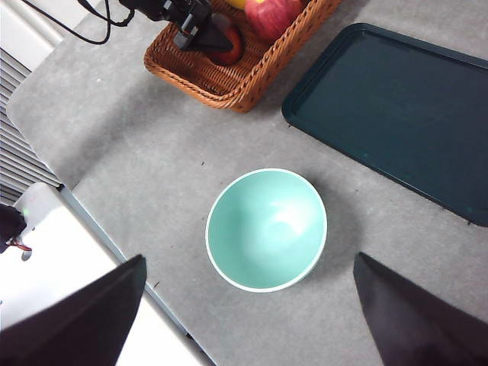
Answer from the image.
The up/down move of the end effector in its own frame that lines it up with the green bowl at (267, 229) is 11.3 cm down.
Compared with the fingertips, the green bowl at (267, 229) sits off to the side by 1.8 cm to the right.
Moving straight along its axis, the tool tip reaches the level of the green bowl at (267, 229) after 22.8 cm.
